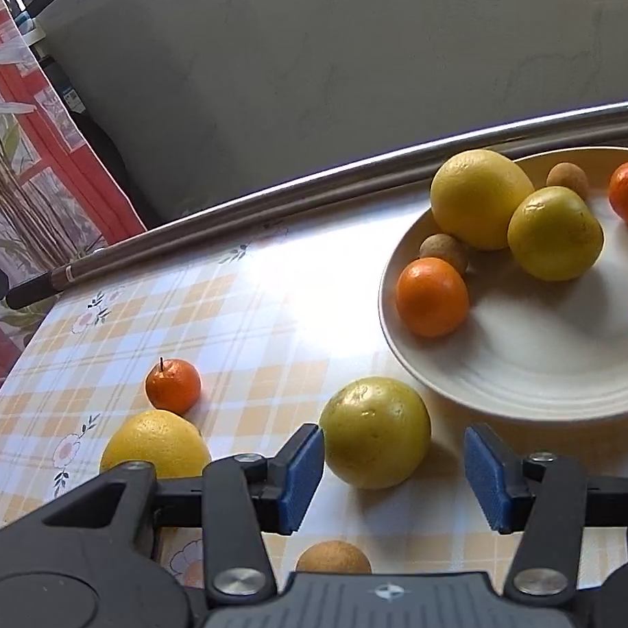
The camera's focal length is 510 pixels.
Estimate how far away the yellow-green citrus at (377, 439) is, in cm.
20.8
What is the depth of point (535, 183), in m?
0.306
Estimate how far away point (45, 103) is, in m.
0.759
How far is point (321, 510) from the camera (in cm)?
21.3
